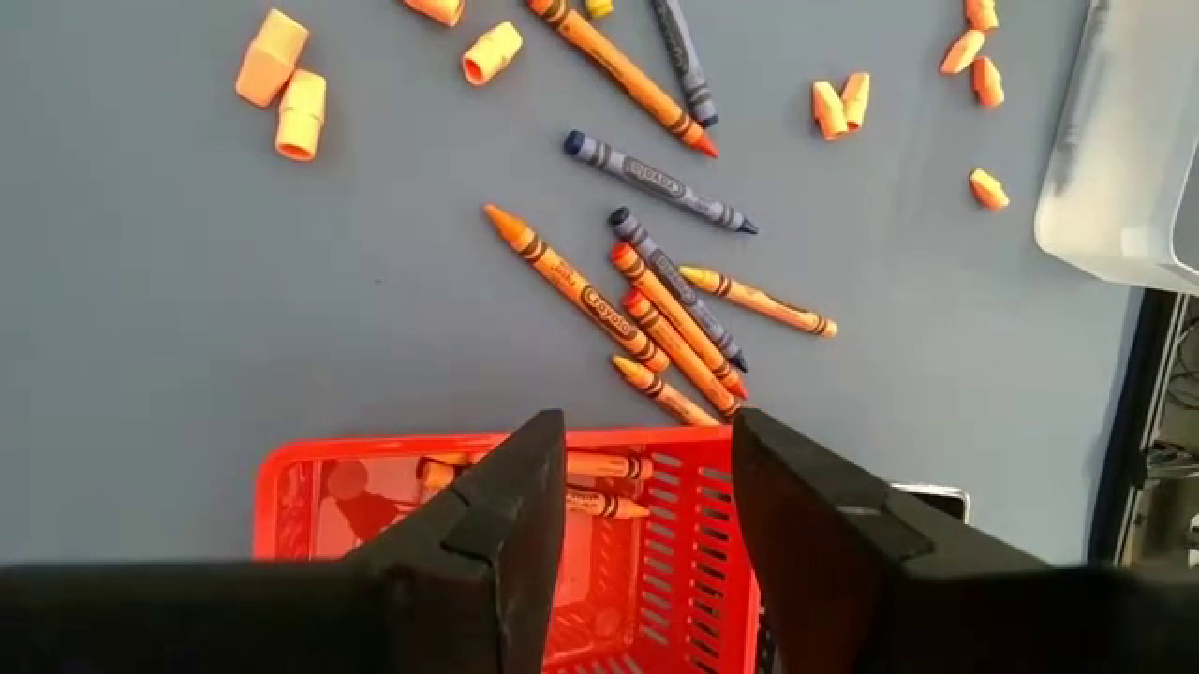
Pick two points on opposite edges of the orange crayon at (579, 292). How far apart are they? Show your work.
True size ≈ 9.2 cm
Edge pixels: (485, 205), (665, 370)
Apparent size = √((665 - 485)² + (370 - 205)²) = 244 px
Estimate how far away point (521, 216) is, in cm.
21.0
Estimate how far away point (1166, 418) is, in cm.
43.6
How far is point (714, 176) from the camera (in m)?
0.245
